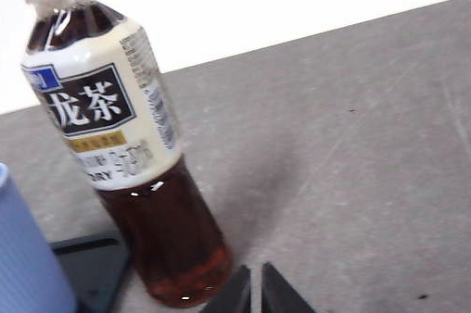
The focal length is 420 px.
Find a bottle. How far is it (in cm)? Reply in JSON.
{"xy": [91, 70], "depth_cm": 19.3}
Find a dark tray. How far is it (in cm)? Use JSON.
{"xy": [95, 260], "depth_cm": 33.3}
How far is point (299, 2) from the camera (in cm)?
63.5
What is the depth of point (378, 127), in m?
0.390
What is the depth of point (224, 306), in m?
0.094
